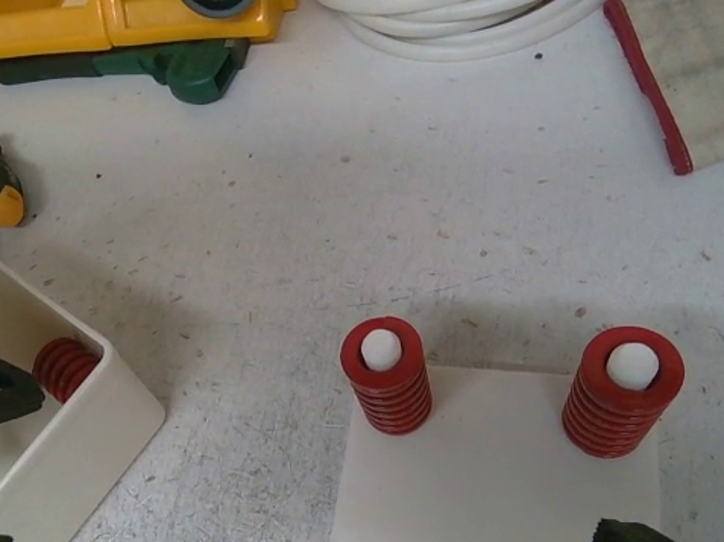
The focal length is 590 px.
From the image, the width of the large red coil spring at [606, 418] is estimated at 3cm.
